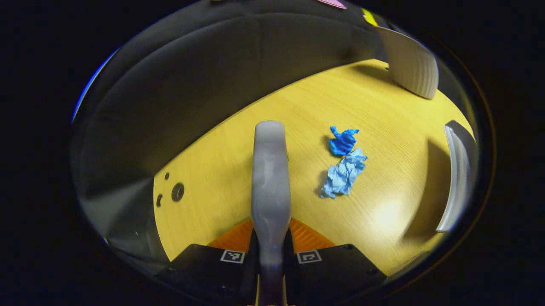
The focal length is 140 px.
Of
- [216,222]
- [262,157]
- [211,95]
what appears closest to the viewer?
[262,157]

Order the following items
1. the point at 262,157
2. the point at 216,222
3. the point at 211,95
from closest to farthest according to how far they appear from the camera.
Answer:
the point at 262,157 → the point at 216,222 → the point at 211,95

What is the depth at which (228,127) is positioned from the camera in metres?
0.279

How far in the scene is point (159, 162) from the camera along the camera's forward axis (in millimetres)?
269

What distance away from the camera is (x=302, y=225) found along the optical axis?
0.113 m

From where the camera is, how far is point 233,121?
0.285m

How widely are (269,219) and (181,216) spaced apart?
20.7cm

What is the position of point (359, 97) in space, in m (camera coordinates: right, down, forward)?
(0.184, -0.139, 0.221)

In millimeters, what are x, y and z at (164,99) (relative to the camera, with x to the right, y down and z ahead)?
(-200, -120, 174)

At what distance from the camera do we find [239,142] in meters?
0.243

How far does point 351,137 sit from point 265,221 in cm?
15.3

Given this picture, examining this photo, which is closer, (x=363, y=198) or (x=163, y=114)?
(x=363, y=198)

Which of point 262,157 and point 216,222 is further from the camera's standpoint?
point 216,222

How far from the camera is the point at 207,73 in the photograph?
187 mm

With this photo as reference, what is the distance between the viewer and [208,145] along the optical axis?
0.881 ft

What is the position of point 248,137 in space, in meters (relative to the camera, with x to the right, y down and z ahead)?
(-0.043, -0.037, 0.243)

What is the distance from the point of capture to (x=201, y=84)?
201 mm

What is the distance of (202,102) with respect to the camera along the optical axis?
0.773 feet

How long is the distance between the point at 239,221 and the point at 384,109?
13.43 inches

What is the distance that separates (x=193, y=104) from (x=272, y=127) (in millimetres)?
201

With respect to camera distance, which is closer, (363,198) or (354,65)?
(363,198)

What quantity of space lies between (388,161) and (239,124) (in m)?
0.281

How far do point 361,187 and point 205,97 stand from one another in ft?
1.050
